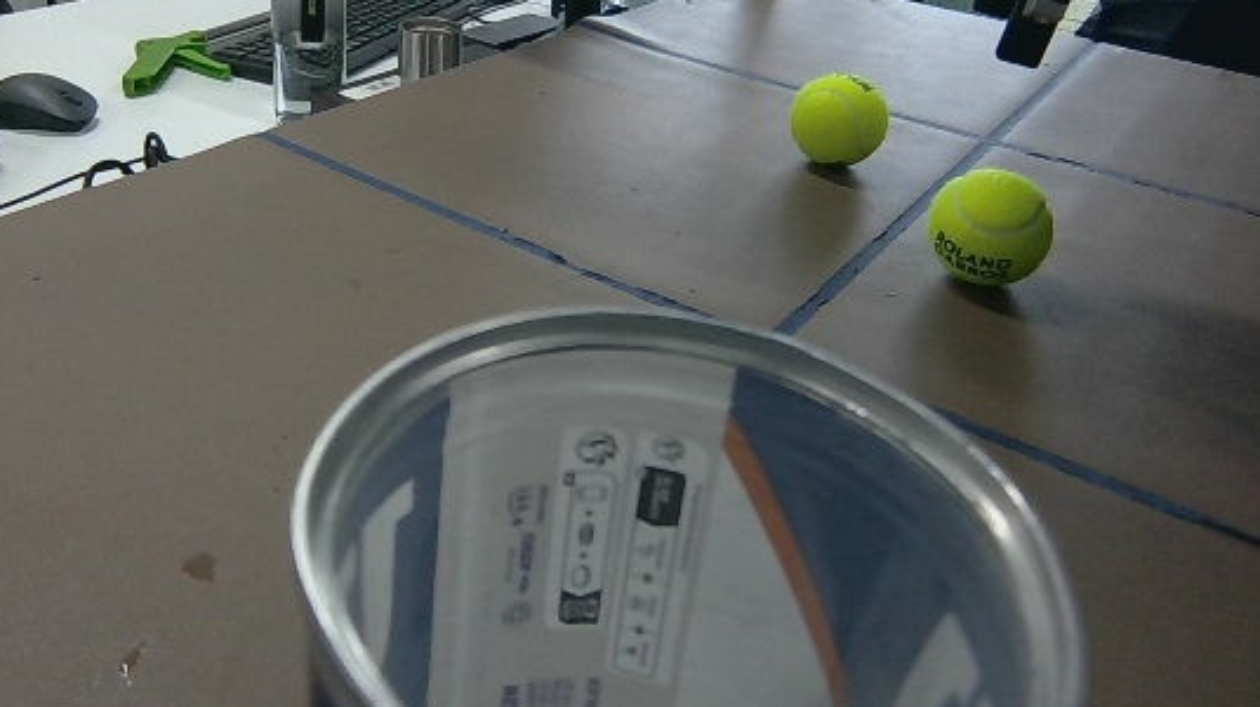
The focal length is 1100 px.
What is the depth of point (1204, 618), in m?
0.409
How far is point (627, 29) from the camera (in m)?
1.077
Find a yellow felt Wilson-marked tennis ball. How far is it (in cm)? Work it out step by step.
Location: (990, 215)
Opposite edges: (990, 168), (990, 283)
Apparent span = 283 - 168 = 115 px
Actual span ≈ 6.6 cm
Depth = focal length × actual span / apparent span = 1100 × 6.6 / 115 = 63.1 cm
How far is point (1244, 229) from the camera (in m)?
0.739
